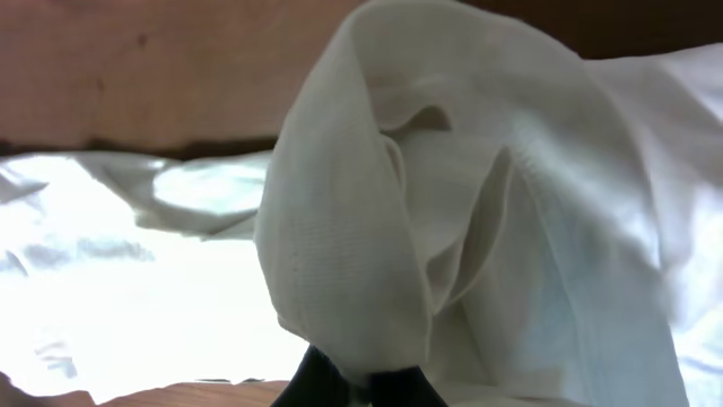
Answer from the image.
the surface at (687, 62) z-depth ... 0.137 metres
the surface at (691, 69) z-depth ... 0.137 metres
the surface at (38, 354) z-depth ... 0.264 metres
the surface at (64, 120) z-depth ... 0.209 metres
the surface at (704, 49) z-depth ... 0.137 metres
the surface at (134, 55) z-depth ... 0.185 metres
